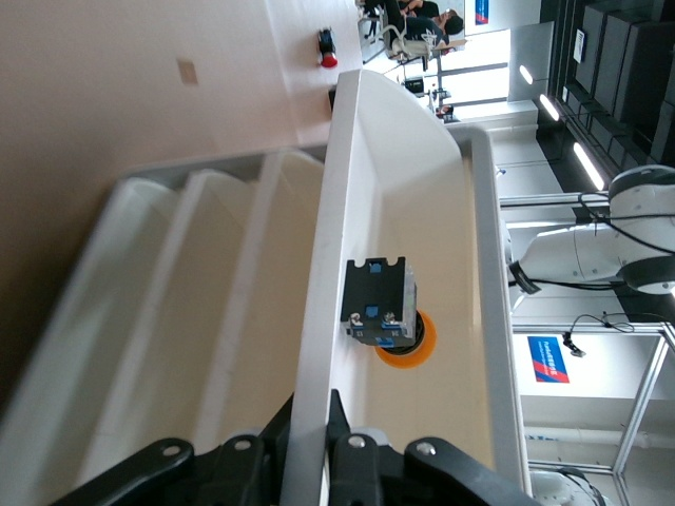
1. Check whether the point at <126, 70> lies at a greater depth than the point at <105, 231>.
Yes.
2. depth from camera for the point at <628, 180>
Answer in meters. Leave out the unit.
0.700
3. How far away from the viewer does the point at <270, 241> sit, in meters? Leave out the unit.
0.248
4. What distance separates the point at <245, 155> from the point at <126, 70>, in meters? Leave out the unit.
0.153
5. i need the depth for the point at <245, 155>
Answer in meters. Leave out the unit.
0.296
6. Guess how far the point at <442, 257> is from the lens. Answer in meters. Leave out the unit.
0.263
